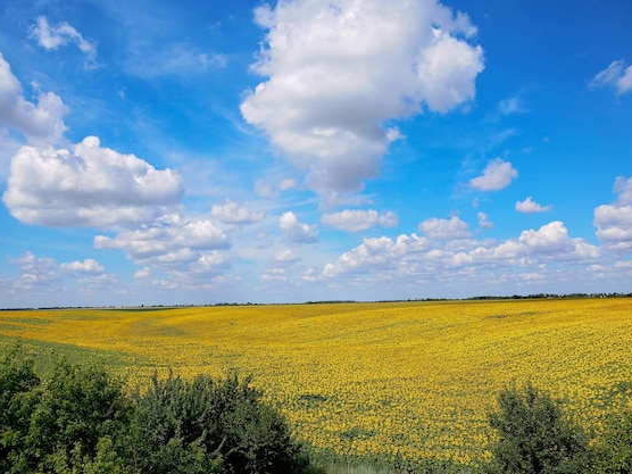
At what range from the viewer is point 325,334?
55.0 meters

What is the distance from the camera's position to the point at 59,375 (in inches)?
366

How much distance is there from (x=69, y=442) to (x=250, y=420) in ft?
16.4

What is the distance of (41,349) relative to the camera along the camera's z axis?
3600 cm

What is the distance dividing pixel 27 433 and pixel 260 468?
5831 mm

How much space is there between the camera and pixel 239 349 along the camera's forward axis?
4104cm

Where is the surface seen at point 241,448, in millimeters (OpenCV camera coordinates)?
(-1902, 5406, 12302)

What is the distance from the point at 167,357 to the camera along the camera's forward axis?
36.7 meters

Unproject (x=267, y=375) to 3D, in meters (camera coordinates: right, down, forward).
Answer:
(-2.88, 8.28, 28.72)

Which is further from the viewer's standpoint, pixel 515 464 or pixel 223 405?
pixel 223 405

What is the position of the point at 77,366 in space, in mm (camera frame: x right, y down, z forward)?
(-4884, 2665, 9861)

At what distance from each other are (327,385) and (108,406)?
681 inches

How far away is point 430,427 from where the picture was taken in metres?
18.6

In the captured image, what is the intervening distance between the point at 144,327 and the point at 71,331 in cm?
1383

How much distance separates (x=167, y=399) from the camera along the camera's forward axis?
11.9m

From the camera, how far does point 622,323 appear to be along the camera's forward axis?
1483 inches

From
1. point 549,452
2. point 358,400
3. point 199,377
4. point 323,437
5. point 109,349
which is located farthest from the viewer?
point 109,349

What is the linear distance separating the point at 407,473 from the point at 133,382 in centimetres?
1727

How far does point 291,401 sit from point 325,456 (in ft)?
22.6

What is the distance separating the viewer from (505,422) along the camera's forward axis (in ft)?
39.4

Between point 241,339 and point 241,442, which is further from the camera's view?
point 241,339

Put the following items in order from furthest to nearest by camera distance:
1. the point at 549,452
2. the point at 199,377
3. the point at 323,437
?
the point at 323,437 > the point at 199,377 > the point at 549,452

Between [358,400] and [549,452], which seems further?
[358,400]
